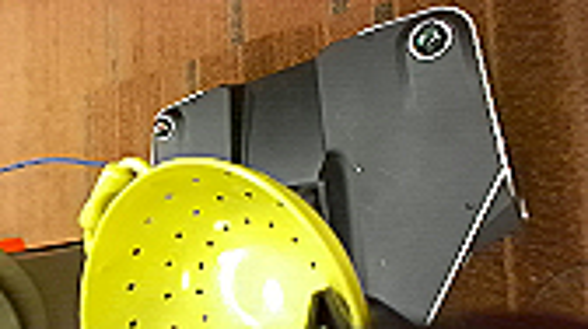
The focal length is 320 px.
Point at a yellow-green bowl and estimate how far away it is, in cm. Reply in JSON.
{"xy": [211, 253], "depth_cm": 15.8}
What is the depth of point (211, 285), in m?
0.157
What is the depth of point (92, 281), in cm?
13.2
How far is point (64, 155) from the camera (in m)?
1.395
